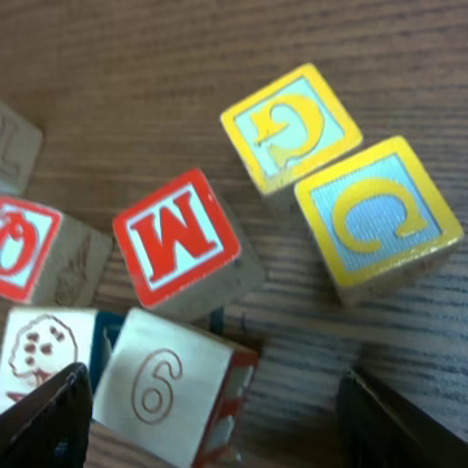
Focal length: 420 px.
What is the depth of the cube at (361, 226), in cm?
9.5
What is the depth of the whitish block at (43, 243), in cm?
12.6
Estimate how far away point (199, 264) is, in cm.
10.9
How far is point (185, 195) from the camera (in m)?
0.12
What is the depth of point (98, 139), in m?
0.17
